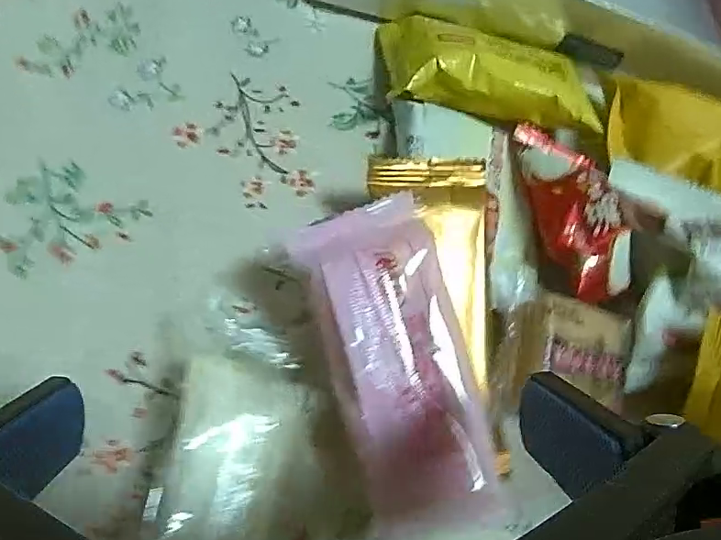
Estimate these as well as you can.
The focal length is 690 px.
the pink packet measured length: 89 mm
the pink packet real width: 36 mm
